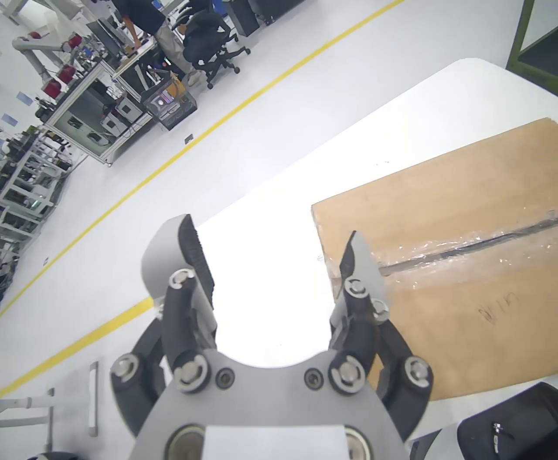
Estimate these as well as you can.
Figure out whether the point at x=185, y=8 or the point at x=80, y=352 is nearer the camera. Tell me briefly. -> The closer one is the point at x=80, y=352.
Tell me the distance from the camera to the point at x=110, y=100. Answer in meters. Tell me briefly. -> Roughly 2.65 m from the viewpoint.
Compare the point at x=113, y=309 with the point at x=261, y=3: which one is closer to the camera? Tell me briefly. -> The point at x=113, y=309 is nearer.
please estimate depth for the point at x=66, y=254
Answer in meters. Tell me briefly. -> Roughly 2.40 m.
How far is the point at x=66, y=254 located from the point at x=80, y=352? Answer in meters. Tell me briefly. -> I get 1.47 m.
